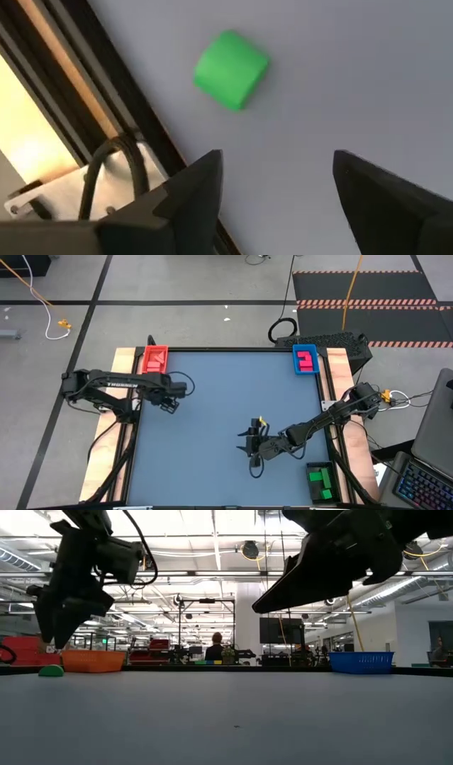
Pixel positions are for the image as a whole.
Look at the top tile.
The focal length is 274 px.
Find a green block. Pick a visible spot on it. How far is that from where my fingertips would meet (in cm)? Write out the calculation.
Where the fingertips would meet: at (281, 160), depth ≈ 11.0 cm
Green block: at (229, 68), depth ≈ 15.3 cm
Ahead = object depth − fingertip depth = 15.3 − 11.0 = 4.3 cm
Right of the fingertips ≈ -2.5 cm
Down from the fingertips ≈ -4.4 cm
Straight-line distance = √(ahead² + right² + down²) = √(4.3² + (-2.5)² + (-4.4)²) = 6.6 cm
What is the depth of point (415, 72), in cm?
13.6
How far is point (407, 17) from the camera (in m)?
0.13
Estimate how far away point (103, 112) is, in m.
0.18
